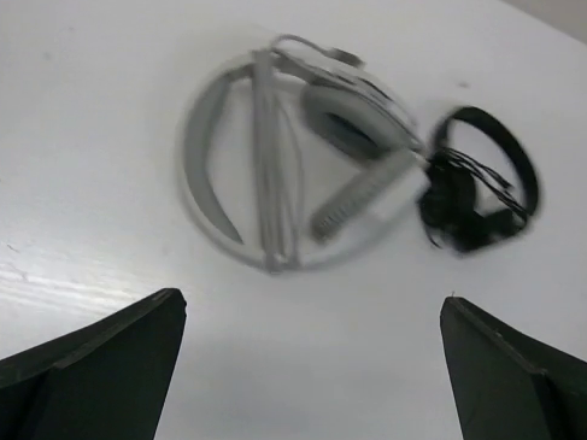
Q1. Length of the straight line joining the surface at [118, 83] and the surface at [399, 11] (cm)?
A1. Approx. 32.0 centimetres

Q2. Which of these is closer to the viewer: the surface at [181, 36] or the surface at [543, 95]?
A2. The surface at [181, 36]

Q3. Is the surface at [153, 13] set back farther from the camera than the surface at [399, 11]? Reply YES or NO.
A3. NO

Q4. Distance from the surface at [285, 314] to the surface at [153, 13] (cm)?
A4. Approx. 30.4 centimetres

